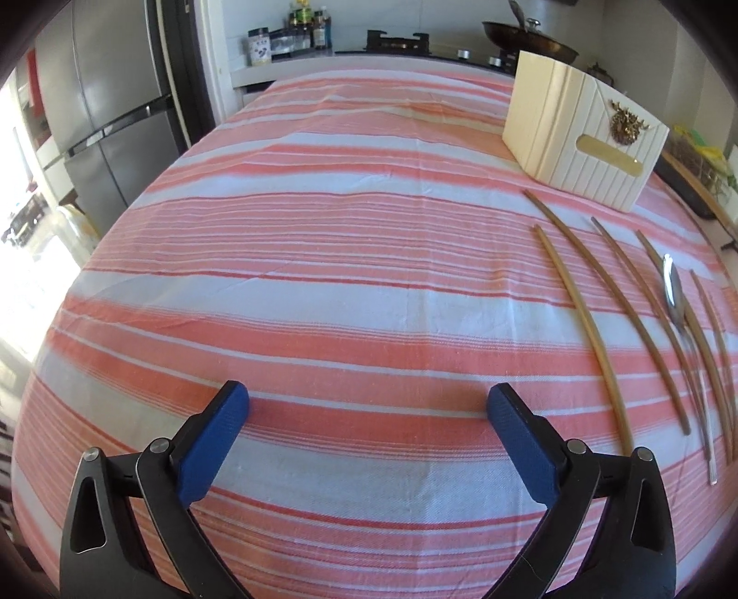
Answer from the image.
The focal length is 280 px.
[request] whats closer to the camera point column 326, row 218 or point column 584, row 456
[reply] point column 584, row 456
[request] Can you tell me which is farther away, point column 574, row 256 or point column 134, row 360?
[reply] point column 574, row 256
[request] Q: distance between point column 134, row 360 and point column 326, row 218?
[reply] 14.3 centimeters
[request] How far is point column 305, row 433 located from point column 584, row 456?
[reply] 9.7 centimeters
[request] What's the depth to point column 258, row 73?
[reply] 48.4 centimeters
